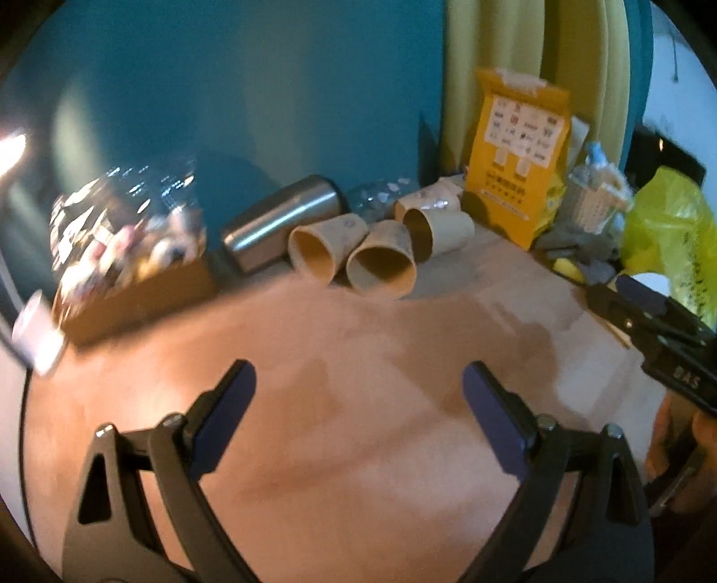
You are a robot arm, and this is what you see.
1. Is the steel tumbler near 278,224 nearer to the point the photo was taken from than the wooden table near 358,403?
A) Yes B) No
B)
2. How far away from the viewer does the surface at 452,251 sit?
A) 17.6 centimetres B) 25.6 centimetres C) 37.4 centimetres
C)
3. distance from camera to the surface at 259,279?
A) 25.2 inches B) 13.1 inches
B)
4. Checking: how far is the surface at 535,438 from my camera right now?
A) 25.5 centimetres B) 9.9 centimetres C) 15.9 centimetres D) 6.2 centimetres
D)
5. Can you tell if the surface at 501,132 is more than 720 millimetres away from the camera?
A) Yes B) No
B)
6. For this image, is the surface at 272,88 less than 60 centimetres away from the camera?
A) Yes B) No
A)
